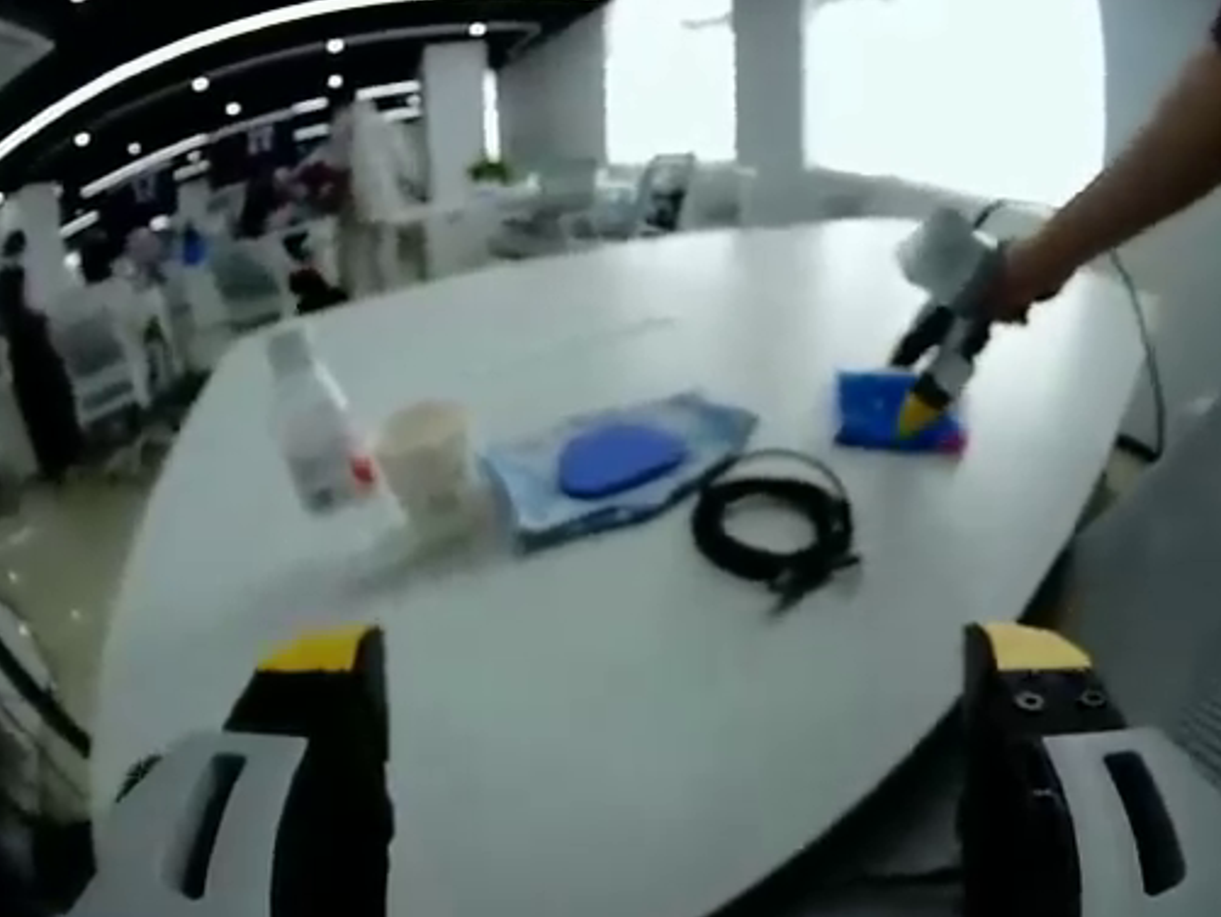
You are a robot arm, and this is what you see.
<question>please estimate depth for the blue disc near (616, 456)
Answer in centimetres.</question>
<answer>41.1</answer>
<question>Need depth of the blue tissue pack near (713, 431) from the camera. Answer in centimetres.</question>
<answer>44.0</answer>
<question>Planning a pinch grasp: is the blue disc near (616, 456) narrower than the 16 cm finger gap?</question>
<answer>Yes.</answer>
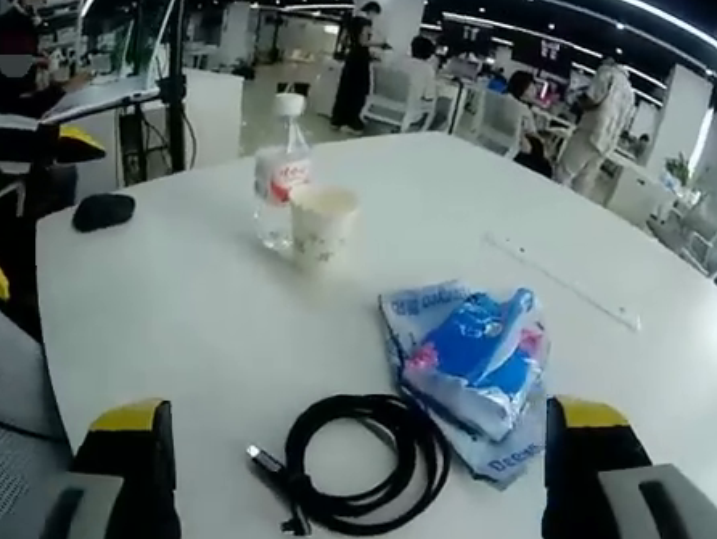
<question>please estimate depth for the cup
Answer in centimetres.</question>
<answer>32.1</answer>
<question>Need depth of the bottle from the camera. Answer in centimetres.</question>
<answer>33.6</answer>
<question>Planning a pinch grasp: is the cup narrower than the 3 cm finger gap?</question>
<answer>No.</answer>
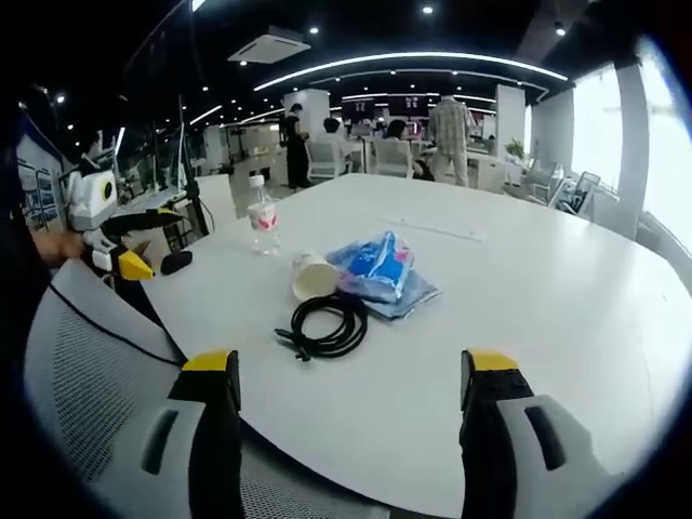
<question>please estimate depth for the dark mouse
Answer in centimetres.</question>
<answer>45.4</answer>
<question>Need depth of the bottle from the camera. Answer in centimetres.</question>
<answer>45.2</answer>
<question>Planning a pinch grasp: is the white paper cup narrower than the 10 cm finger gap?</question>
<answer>Yes.</answer>
